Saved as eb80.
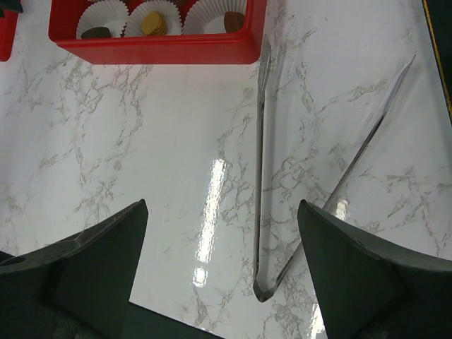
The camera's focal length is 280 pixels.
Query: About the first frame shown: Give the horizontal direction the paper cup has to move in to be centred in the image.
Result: right
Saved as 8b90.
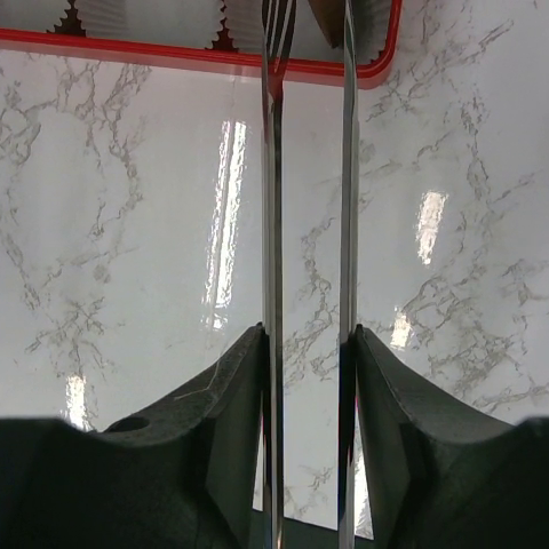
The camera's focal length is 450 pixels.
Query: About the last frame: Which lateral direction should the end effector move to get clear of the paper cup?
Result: right
